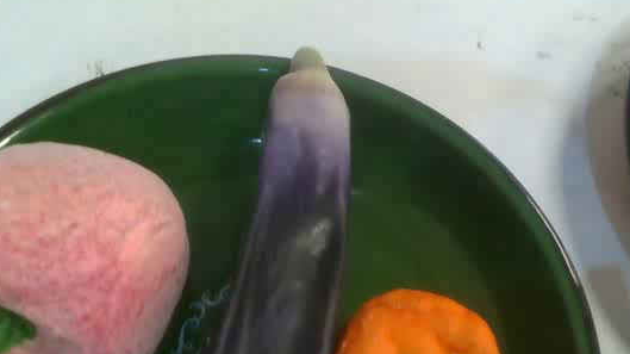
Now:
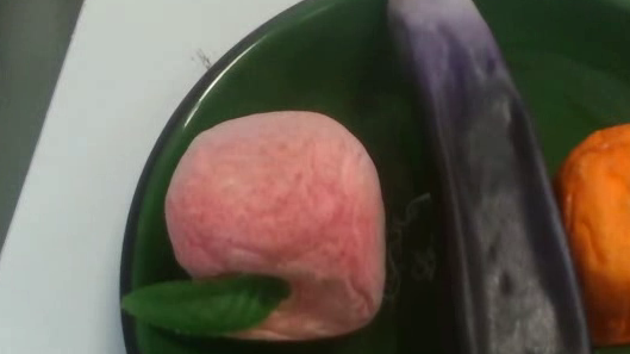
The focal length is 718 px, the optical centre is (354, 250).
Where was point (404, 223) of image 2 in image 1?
[213, 303]
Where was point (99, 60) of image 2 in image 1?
[0, 33]
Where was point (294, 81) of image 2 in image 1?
[166, 127]
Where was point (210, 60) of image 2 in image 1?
[106, 74]
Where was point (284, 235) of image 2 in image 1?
[29, 278]
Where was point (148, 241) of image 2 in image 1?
out of view
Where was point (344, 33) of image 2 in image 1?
[233, 101]
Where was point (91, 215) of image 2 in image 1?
out of view
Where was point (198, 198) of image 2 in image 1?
out of view
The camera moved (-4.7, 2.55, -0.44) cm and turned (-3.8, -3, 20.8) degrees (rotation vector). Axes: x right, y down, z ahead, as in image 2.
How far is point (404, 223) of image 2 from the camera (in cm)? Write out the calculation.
Same point in image 1: (213, 303)
Lens distortion: small
Corrected for the turn = (213, 303) rotated by (3.8, 3, -20.8) degrees = (271, 295)
Parallax in x = 271 - 404 = -133 px
Pixels from centre = 271 - 354 = -83 px
Depth = (focal length * move right - pixels from centre * move ahead) / parallax = (718 * (-4.7) - (-83) * (-0.44)) / (-133) = (-3374.6 - 36.52) / (-133) = -3411.12 / (-133) = 25.6 cm
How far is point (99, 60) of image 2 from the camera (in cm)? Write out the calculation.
Same point in image 1: (0, 33)
Lens distortion: small
Corrected for the turn = (0, 33) rotated by (3.8, 3, -20.8) degrees = (-22, 121)
Parallax in x = -22 - 99 = -121 px
Pixels from centre = -22 - 354 = -376 px
Depth = (focal length * move right - pixels from centre * move ahead) / parallax = (718 * (-4.7) - (-376) * (-0.44)) / (-121) = (-3374.6 - 165.44) / (-121) = -3540.04 / (-121) = 29.3 cm
